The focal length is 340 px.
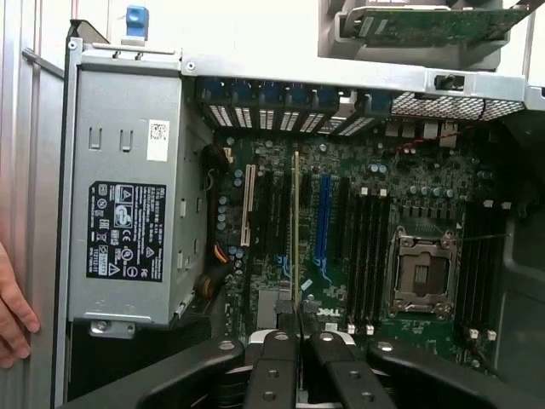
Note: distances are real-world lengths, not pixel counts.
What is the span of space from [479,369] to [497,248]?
0.141m

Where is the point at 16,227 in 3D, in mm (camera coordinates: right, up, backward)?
(-291, -22, -379)

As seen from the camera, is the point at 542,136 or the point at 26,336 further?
the point at 26,336

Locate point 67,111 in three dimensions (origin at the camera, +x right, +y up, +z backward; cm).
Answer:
(-13.0, 6.2, -21.2)

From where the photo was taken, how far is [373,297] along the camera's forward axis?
14.52 inches

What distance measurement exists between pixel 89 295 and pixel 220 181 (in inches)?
7.05

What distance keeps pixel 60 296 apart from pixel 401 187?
0.328 metres

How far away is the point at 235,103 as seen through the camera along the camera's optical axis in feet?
0.844

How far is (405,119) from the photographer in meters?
0.341

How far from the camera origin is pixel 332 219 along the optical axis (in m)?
0.366

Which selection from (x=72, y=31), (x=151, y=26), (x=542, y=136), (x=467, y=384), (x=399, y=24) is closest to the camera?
(x=467, y=384)

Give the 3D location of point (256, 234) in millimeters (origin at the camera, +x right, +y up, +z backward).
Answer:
(-16, -28, -364)

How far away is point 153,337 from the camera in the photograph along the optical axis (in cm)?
22.1

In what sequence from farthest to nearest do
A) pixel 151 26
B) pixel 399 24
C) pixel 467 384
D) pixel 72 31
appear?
pixel 151 26 → pixel 399 24 → pixel 72 31 → pixel 467 384

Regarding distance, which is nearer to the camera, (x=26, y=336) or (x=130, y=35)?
(x=130, y=35)

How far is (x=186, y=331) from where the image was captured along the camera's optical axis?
0.768 feet

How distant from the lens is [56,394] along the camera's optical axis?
22.3 cm

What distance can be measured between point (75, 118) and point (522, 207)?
1.374ft

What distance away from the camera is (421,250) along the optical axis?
1.203 ft

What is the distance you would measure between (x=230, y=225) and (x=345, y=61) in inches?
8.25

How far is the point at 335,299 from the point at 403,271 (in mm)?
80

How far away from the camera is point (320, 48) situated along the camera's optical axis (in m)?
0.373
